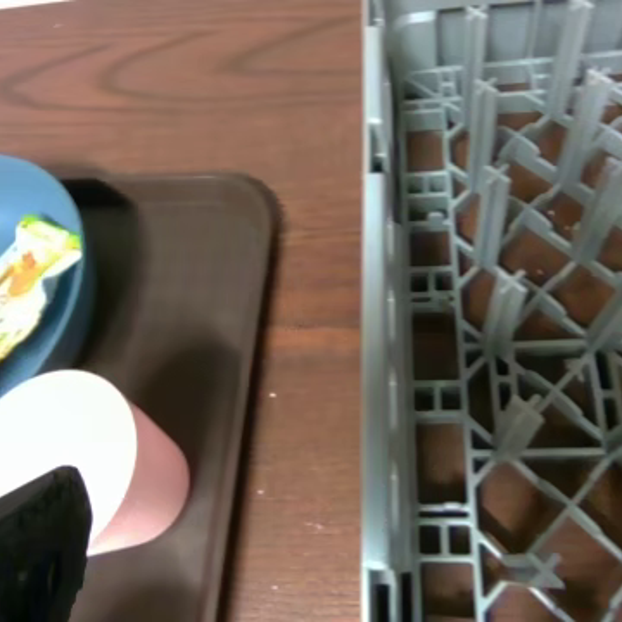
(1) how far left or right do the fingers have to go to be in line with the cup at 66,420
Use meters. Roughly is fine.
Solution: 0.12 meters to the left
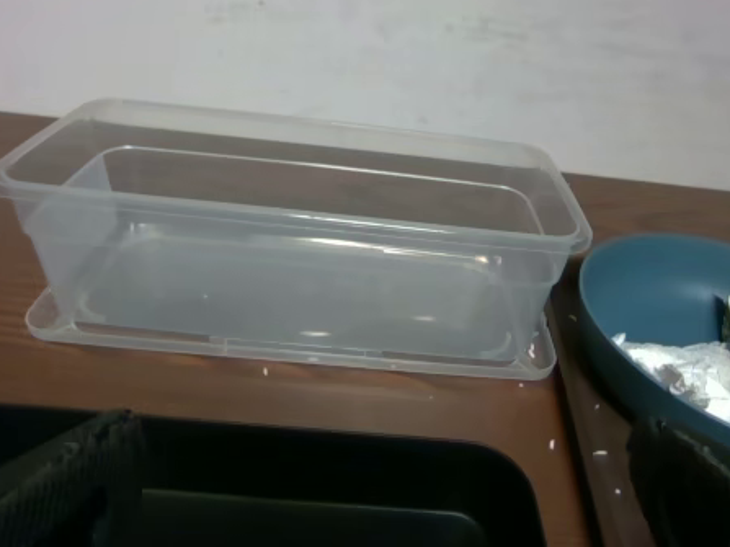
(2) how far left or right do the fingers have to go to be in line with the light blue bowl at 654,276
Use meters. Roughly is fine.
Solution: 0.20 meters to the right
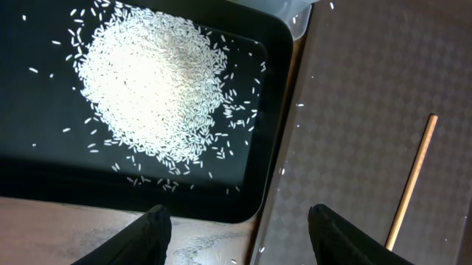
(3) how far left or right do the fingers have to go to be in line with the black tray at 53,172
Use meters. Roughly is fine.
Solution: 0.17 meters to the left
